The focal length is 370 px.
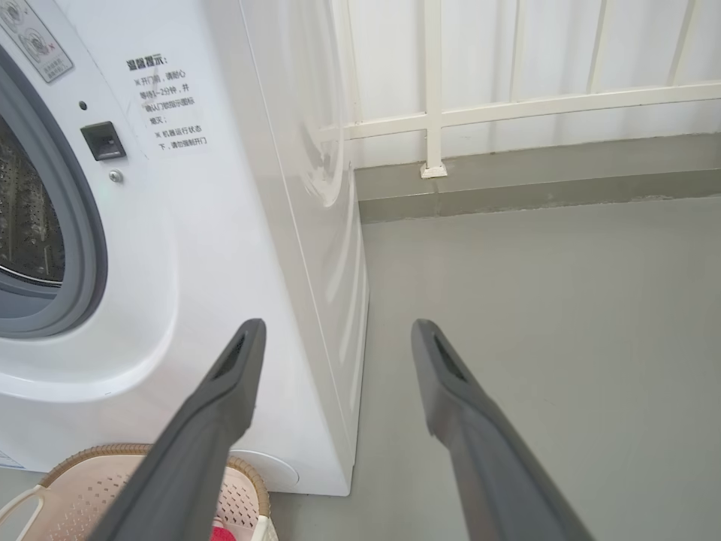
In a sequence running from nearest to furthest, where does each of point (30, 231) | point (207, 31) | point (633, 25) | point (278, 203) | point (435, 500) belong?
1. point (207, 31)
2. point (278, 203)
3. point (435, 500)
4. point (30, 231)
5. point (633, 25)

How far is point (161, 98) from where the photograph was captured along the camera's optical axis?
0.195 metres

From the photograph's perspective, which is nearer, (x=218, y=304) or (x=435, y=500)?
(x=218, y=304)

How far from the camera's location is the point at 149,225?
259 mm

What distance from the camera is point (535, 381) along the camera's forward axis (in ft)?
1.973

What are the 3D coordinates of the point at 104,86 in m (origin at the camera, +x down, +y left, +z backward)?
(-0.109, 0.151, -0.209)

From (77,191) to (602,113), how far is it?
4.503 feet

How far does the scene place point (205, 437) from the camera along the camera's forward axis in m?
0.067

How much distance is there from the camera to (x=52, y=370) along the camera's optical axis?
1.219ft

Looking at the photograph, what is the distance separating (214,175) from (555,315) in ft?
2.266

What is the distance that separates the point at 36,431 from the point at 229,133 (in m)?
0.506

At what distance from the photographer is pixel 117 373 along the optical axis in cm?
35.6

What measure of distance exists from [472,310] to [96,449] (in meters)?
0.665

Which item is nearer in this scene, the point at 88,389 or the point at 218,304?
the point at 218,304

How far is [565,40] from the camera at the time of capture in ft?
3.380

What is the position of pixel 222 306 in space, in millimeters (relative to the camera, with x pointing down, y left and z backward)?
(28, 107, -274)

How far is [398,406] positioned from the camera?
1.920ft

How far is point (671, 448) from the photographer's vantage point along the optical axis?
1.600 ft

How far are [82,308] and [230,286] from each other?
6.64 inches

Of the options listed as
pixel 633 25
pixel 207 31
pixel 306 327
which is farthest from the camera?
pixel 633 25

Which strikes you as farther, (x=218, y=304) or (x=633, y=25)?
(x=633, y=25)

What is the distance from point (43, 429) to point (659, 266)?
1.117 meters

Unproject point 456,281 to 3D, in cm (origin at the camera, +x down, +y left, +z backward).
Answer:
(2.6, -20.9, -84.5)
